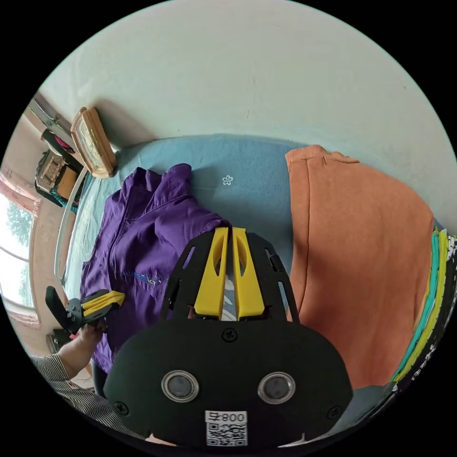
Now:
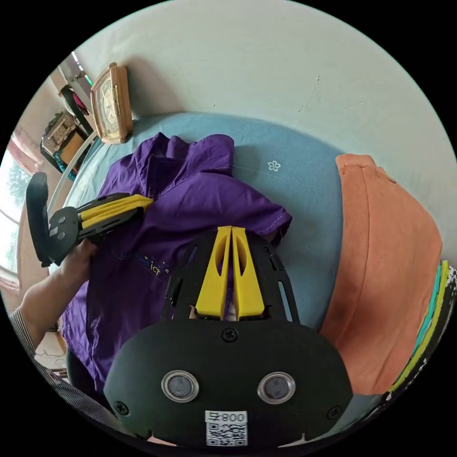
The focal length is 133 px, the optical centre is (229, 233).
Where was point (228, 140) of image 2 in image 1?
[185, 168]
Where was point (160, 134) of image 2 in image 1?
[138, 168]
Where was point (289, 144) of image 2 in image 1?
[242, 154]
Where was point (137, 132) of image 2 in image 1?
[121, 165]
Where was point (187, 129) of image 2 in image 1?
[159, 158]
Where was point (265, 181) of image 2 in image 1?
[220, 197]
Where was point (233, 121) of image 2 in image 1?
[194, 143]
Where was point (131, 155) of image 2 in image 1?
[119, 191]
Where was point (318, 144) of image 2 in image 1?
[271, 144]
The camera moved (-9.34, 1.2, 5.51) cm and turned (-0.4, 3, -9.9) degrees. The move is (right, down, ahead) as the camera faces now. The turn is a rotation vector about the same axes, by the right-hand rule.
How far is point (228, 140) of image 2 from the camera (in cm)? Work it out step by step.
Same point in image 1: (185, 168)
Lens distortion: too large to triangulate
Estimated depth ≈ 24.2 cm
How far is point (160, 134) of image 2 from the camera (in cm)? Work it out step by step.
Same point in image 1: (138, 168)
Lens distortion: too large to triangulate
Estimated depth ≈ 29.4 cm
